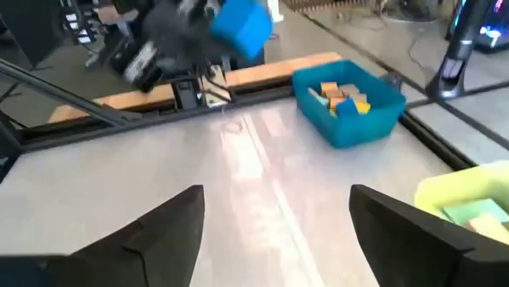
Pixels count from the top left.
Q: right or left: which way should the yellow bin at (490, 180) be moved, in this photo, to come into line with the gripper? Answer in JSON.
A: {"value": "left"}
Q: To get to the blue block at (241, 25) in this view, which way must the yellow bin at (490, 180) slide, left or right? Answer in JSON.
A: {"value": "left"}
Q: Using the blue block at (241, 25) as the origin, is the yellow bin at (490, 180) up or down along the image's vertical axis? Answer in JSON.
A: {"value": "down"}
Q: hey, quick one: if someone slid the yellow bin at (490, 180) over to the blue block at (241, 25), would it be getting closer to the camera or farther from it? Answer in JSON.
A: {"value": "closer"}
